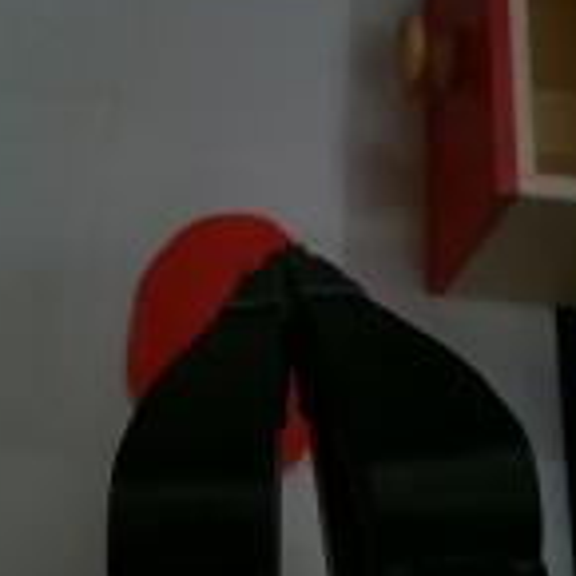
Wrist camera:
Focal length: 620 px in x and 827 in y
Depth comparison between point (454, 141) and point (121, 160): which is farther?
Point (121, 160) is further away.

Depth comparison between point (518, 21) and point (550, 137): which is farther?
Point (550, 137) is further away.

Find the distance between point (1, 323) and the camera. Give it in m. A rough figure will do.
0.26 metres.

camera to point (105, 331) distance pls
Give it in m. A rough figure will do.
Point (105, 331) sits about 0.26 metres away.

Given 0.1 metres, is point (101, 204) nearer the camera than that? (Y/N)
N.

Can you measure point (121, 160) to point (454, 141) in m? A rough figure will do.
Best guess: 0.15 metres.

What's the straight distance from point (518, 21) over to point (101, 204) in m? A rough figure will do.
approx 0.18 metres

